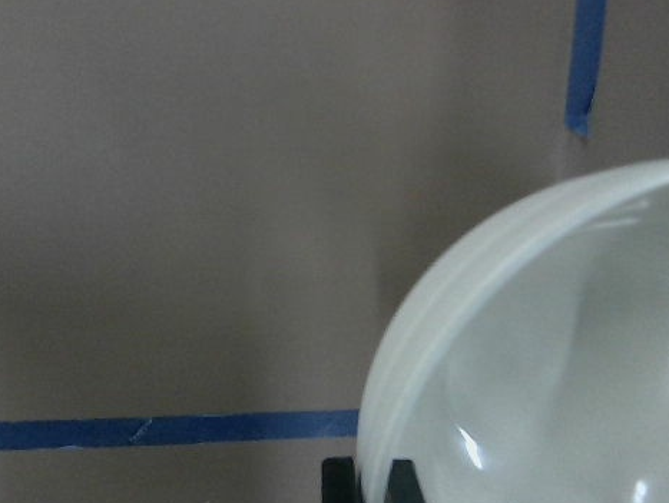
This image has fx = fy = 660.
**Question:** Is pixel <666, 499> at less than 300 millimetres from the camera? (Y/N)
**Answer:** Y.

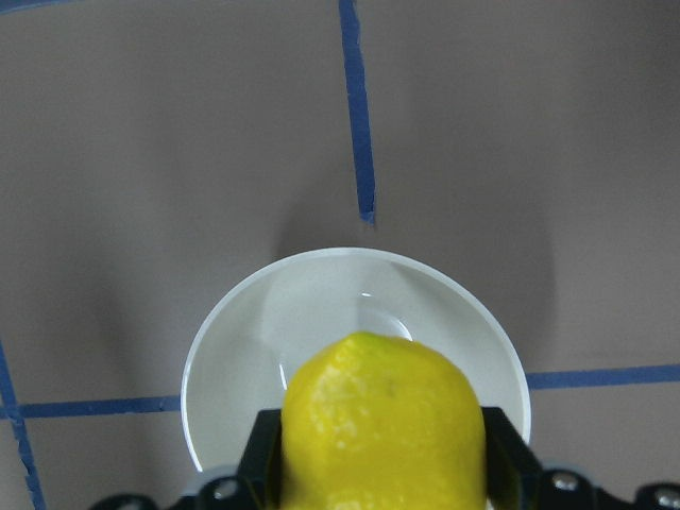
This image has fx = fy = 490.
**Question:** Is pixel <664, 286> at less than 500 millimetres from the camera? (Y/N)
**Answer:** Y.

